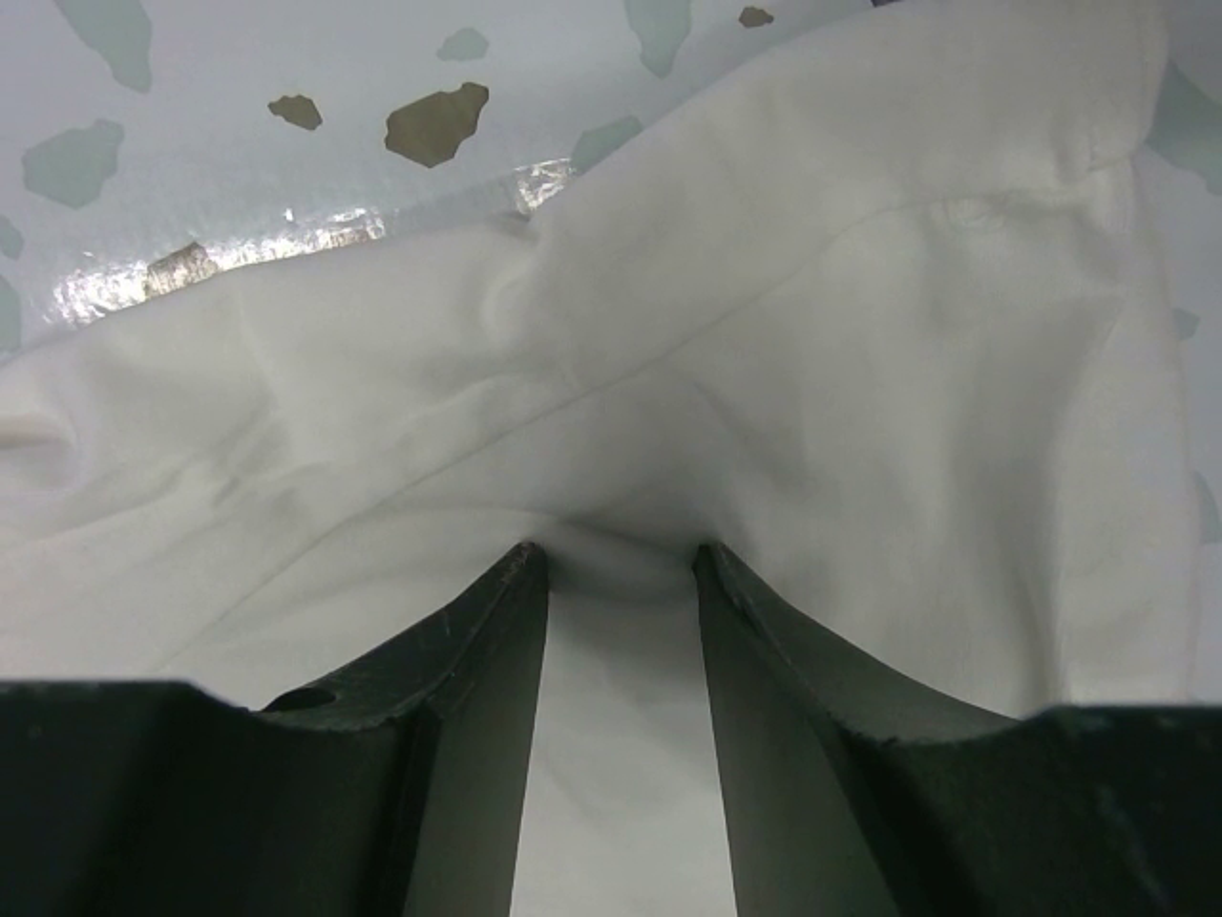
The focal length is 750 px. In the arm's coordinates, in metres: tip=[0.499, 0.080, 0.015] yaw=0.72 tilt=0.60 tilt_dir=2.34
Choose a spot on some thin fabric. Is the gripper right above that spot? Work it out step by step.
Thin fabric: at (842, 329)
Where the gripper would land: (619, 560)
Error right in the image ≈ 0.040 m
Error up in the image ≈ 0.045 m
Image right, in the arm's axes = (cos(yaw), sin(yaw)) = (cos(0.72), sin(0.72)) = (0.752, 0.659)
Image up, in the arm's axes = (-sin(yaw), cos(yaw)) = (-0.659, 0.752)
Move = error right × image right + error up × image up = 0.040 × (0.752, 0.659) + 0.045 × (-0.659, 0.752) = (0.000, 0.060) m
Target = tip + move = (0.499, 0.080) + (0.000, 0.060) = (0.499, 0.140) m
Distance to move = √(0.000² + 0.060²) = 0.060 m
Lined up (within 0.02 m)? 0.060 ≥ 0.02, so no
